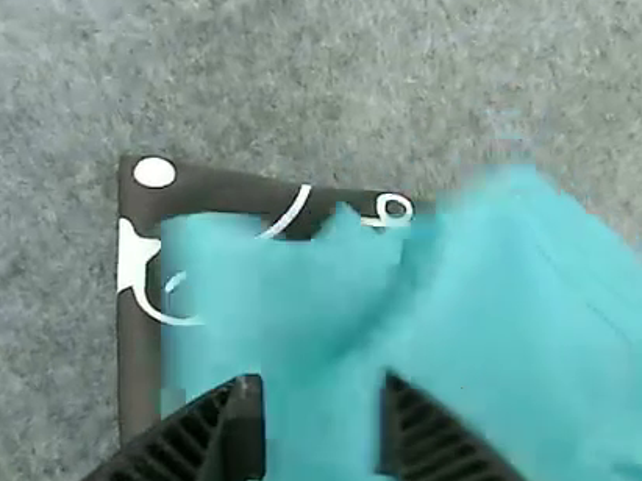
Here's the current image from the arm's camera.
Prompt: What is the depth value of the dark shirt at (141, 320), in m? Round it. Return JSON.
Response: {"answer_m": 0.19}

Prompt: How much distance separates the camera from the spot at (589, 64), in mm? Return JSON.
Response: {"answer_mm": 317}

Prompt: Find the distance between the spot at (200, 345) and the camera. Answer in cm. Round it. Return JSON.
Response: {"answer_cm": 18}

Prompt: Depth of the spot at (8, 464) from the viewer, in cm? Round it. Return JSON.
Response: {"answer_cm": 19}

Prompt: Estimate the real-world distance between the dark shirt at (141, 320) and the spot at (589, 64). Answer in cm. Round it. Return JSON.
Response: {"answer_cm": 23}

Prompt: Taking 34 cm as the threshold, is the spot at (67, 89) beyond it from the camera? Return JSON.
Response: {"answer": false}

